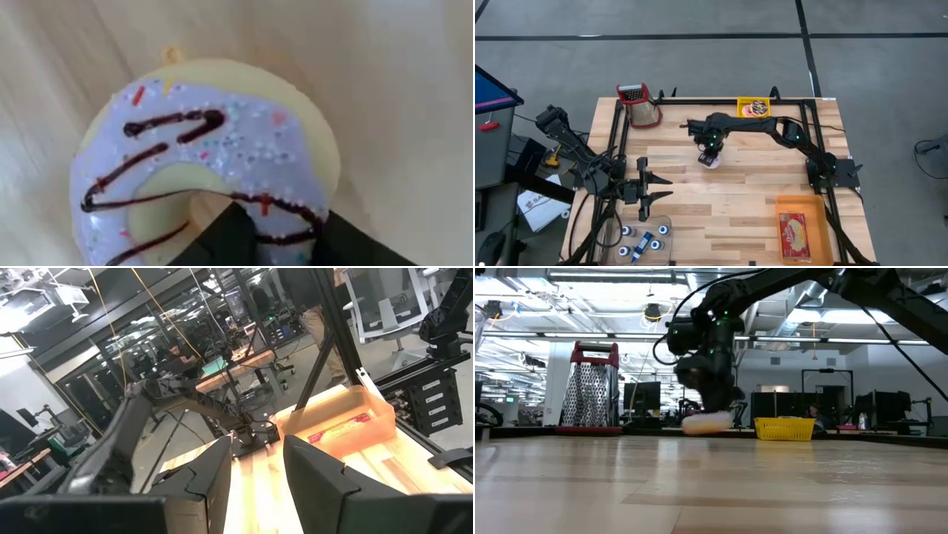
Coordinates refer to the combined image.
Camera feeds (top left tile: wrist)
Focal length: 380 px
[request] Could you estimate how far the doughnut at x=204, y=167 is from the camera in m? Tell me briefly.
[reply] From the viewpoint of this photo, the doughnut at x=204, y=167 is 0.088 m away.
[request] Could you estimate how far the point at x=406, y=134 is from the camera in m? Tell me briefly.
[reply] From the viewpoint of this photo, the point at x=406, y=134 is 0.121 m away.
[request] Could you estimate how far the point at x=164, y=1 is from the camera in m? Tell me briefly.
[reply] From the viewpoint of this photo, the point at x=164, y=1 is 0.125 m away.
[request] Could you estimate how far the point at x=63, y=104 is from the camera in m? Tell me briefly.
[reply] From the viewpoint of this photo, the point at x=63, y=104 is 0.145 m away.
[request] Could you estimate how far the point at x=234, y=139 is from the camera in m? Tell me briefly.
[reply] From the viewpoint of this photo, the point at x=234, y=139 is 0.086 m away.
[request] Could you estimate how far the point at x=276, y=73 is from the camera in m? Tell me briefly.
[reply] From the viewpoint of this photo, the point at x=276, y=73 is 0.124 m away.
